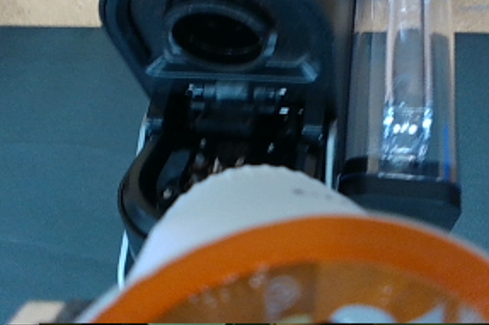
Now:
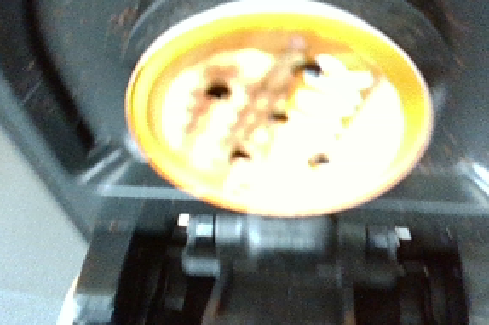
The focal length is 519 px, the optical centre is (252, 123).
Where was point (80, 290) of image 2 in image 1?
[148, 116]
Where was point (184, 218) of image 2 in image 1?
[191, 86]
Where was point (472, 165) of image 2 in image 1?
[302, 61]
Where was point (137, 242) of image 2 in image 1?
[170, 97]
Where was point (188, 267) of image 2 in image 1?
[192, 106]
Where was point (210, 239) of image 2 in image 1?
[201, 95]
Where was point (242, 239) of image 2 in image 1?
[214, 95]
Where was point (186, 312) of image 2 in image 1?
[195, 128]
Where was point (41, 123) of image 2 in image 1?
[132, 47]
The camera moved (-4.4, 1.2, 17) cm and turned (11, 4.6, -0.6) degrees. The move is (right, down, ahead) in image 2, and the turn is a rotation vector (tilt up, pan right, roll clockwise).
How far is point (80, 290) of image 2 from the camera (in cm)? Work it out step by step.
Same point in image 1: (148, 116)
Lens distortion: small
Without the rotation = (148, 116) rotated by (-11, -4.6, 0.6) degrees = (101, 216)
Parallax in y = 216 - 290 = -74 px
Pixels from centre = 216 - 123 = 93 px
Depth = (focal length * move down - pixels from centre * move ahead) / parallax = (519 * 1.2 - 93 * 17) / (-74) = (622.8 - 1581) / (-74) = -958.2 / (-74) = 12.9 cm
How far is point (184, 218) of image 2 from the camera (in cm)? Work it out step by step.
Same point in image 1: (191, 86)
Lens distortion: small
Without the rotation = (191, 86) rotated by (-11, -4.6, 0.6) degrees = (148, 185)
Parallax in x = 148 - 184 = -36 px
Pixels from centre = 148 - 252 = -104 px
Depth = (focal length * move right - pixels from centre * move ahead) / parallax = (519 * (-4.4) - (-104) * 17) / (-36) = (-2283.6 - (-1768)) / (-36) = -515.6 / (-36) = 14.3 cm
